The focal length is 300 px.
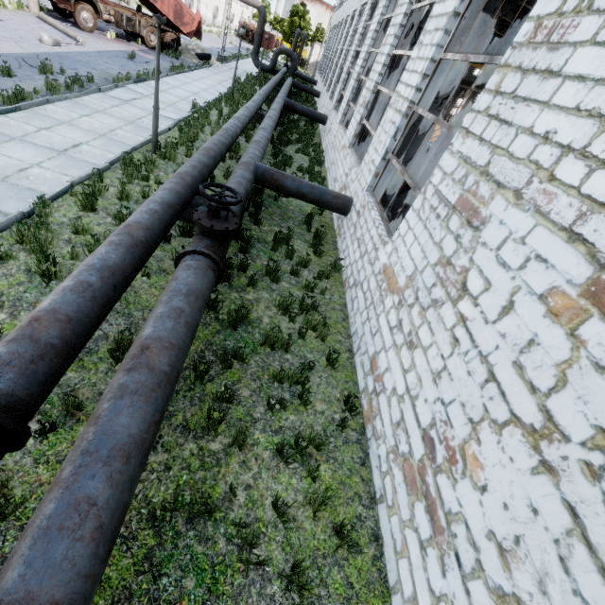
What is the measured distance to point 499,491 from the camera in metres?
2.53

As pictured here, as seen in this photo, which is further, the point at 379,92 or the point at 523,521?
the point at 379,92

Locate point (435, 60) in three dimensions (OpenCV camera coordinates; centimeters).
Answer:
(277, -506, 631)

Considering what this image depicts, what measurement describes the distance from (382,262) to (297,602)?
5015 millimetres

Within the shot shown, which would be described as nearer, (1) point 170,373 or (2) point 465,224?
(1) point 170,373

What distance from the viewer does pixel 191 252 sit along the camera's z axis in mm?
4465

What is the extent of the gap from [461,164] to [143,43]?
27592 millimetres

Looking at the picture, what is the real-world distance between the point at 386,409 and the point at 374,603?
2087 millimetres

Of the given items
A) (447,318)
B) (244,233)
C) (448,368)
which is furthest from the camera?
(244,233)

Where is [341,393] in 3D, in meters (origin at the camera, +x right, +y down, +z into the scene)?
(0.67, 1.56, 5.17)

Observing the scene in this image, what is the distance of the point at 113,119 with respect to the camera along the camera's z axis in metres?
10.3

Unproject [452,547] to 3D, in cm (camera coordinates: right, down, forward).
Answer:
(139, 227, 280)

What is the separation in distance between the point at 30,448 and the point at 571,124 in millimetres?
6279

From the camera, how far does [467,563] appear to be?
2.62 metres

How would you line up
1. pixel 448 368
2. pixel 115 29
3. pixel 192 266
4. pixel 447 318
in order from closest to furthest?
pixel 448 368, pixel 447 318, pixel 192 266, pixel 115 29

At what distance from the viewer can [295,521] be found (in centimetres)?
357

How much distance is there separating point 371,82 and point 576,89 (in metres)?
9.64

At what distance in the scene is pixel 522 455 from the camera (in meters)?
2.43

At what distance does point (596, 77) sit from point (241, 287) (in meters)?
5.55

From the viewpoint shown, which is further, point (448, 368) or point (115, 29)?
point (115, 29)

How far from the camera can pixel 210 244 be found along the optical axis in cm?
478

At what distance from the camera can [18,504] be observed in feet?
9.12

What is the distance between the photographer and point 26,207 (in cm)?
582
